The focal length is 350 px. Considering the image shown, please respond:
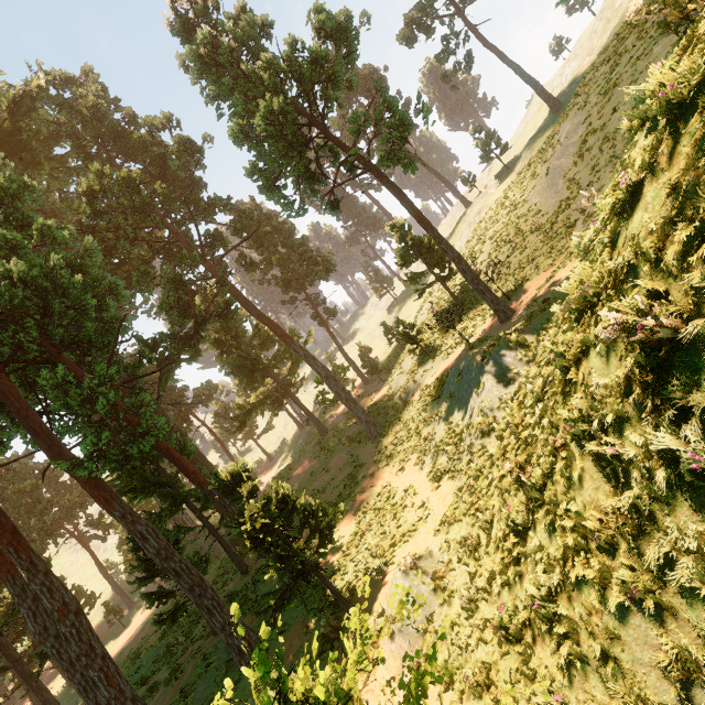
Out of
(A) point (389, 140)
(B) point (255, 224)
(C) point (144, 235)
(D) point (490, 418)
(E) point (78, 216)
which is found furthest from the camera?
(B) point (255, 224)

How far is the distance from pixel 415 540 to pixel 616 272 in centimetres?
1034

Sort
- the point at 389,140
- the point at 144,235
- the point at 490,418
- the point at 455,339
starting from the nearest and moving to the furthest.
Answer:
1. the point at 490,418
2. the point at 389,140
3. the point at 455,339
4. the point at 144,235

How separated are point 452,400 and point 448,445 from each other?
2.41 metres

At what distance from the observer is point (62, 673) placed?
32.8 meters

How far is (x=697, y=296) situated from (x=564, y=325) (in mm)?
3825

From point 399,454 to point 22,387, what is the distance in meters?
16.8

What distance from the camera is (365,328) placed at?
73625 millimetres

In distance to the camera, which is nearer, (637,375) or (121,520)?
(637,375)

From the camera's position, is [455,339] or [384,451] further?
[455,339]

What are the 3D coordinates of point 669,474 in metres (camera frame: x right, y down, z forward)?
(3.26, 1.25, 3.62)

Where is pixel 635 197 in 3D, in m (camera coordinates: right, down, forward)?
(3.56, -1.95, 4.44)

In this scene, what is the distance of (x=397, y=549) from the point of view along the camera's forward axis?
12.2 metres

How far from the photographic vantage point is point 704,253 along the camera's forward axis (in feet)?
9.87

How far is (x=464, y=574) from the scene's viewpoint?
9086 millimetres

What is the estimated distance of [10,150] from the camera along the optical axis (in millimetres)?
24531

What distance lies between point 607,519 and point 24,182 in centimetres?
2292

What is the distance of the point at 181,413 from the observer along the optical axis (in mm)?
42406

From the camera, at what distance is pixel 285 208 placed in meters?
18.4

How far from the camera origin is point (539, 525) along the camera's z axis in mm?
6965

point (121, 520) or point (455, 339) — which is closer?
point (121, 520)

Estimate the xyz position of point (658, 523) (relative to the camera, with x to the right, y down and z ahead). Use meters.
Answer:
(3.56, 2.00, 4.11)

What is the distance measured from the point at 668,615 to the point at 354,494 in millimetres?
16262
